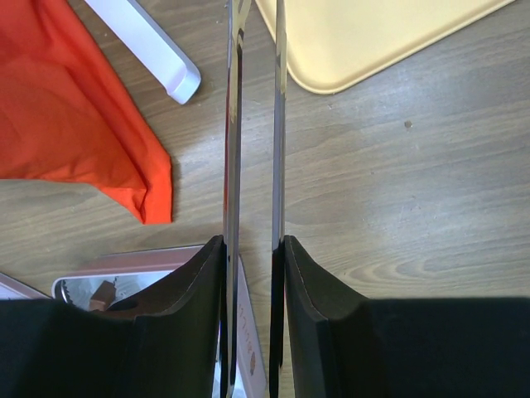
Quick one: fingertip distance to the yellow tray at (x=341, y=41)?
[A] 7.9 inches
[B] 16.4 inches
A
